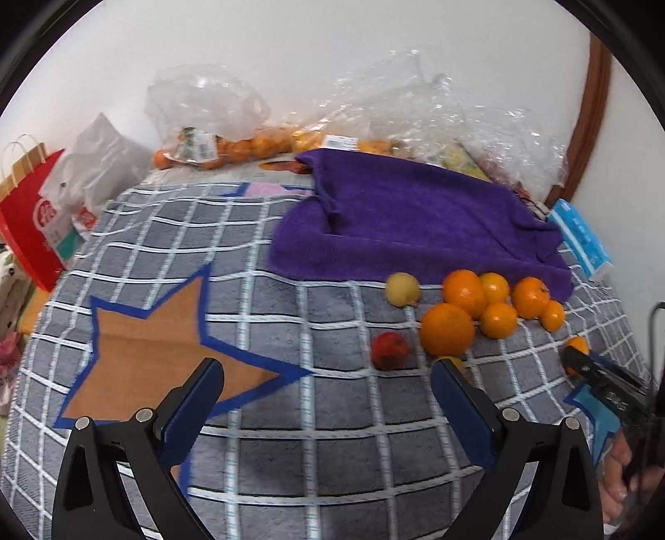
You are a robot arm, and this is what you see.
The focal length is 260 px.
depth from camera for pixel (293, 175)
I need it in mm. The depth is 329mm.
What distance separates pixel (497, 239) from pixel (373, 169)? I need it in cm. Around 19.4cm, point to point.
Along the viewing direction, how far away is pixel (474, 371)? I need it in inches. Somewhere near 6.4in.
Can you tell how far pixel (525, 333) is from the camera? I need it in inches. 7.4in or so.
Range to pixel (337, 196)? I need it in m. About 0.288m from the camera.
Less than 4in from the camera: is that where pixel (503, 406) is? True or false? false
